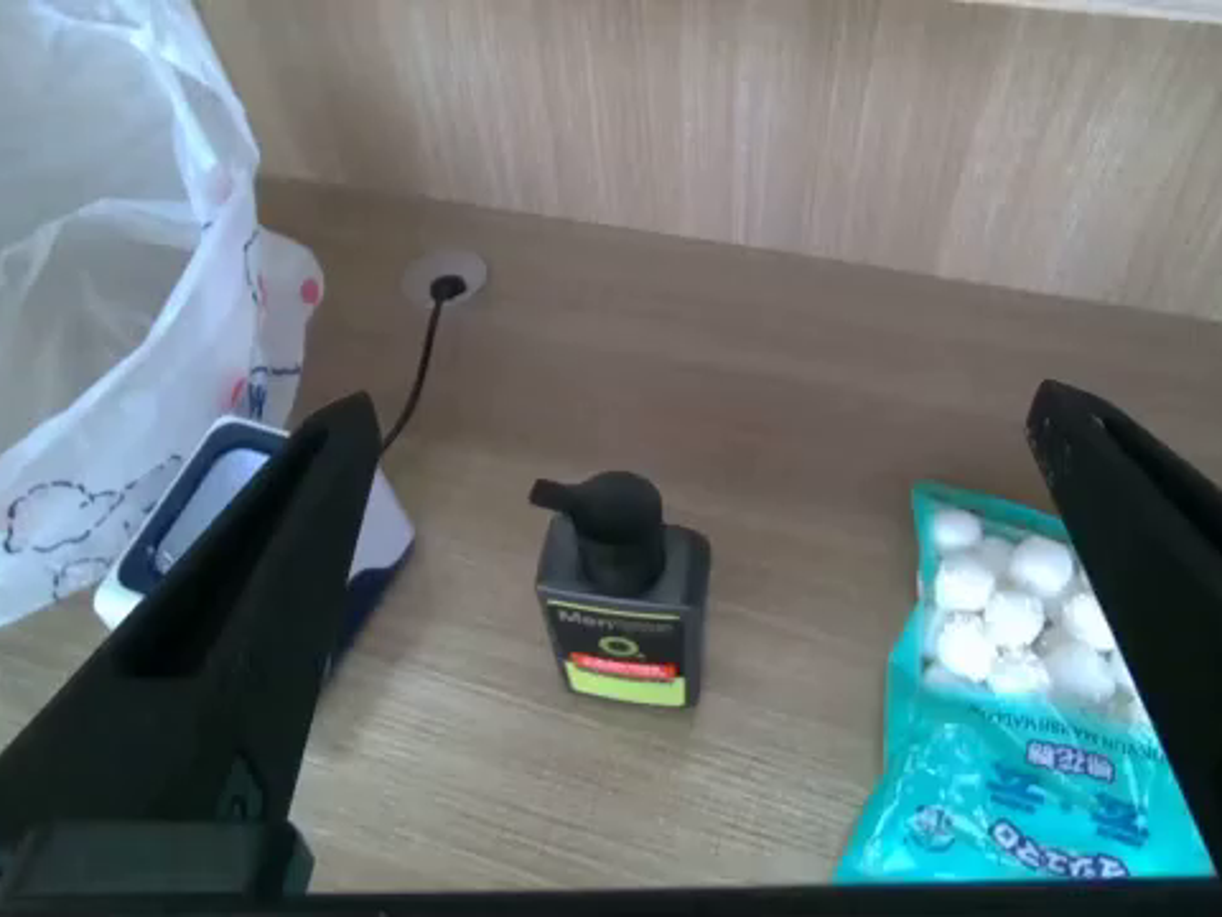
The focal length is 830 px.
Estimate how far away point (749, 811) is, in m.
0.36
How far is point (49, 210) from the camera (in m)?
0.52
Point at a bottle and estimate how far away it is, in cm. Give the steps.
Location: (625, 564)
Edges: (538, 589), (706, 589)
Size in pixels = 706 - 538 = 168 px
Physical size ≈ 6.4 cm
Distance = focal length * physical size / size in pixels = 830 * 6.4 / 168 = 31.6 cm
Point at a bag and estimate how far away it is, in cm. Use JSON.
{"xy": [70, 304], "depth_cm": 54.6}
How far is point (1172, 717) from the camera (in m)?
0.09
